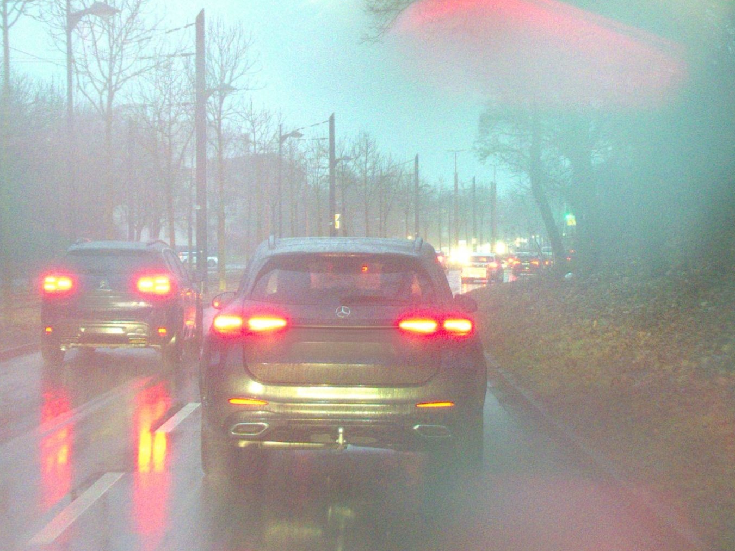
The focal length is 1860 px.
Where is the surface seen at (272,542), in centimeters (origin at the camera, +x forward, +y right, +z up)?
(1109, -56, -158)

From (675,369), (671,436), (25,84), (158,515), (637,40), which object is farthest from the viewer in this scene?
(25,84)

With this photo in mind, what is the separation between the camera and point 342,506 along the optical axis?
11.1 meters

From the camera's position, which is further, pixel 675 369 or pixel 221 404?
pixel 675 369

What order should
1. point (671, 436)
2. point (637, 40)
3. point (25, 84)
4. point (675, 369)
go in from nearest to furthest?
point (671, 436) → point (675, 369) → point (637, 40) → point (25, 84)

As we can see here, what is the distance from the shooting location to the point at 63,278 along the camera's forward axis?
23.8 meters

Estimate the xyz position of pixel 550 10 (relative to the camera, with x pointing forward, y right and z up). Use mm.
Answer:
(27594, 2714, 3891)

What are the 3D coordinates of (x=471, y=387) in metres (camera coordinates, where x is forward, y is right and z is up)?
(11.23, 0.63, -0.67)

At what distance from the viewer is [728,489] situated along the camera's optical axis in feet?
34.2

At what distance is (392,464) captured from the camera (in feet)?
37.0

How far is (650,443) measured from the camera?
13.2m

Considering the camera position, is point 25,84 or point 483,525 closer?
point 483,525

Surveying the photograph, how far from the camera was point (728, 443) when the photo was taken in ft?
39.6

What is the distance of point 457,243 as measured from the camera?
11.2 m

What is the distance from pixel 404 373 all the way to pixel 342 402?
41 centimetres

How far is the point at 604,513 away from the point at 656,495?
1.08ft

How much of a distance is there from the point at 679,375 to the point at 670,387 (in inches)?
40.3

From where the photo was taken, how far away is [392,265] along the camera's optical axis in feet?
37.1

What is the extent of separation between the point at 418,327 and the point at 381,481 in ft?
3.09

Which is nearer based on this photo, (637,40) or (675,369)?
(675,369)

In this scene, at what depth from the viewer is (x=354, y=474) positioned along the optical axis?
1115cm

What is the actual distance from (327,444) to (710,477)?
2281 millimetres

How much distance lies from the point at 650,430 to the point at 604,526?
9.26ft
